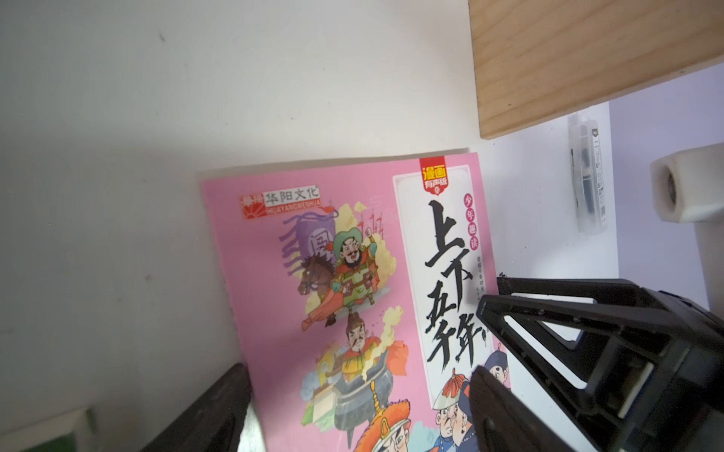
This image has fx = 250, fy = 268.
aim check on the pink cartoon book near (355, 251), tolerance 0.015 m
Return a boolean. False
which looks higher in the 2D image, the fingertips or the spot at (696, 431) In the 2D image, the fingertips appear higher than the spot at (696, 431).
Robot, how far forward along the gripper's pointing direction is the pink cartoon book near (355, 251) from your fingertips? 4.2 cm more.
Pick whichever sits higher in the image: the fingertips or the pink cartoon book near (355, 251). The pink cartoon book near (355, 251) is higher in the image.
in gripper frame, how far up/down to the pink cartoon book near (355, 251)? Shift 2.5 cm up.
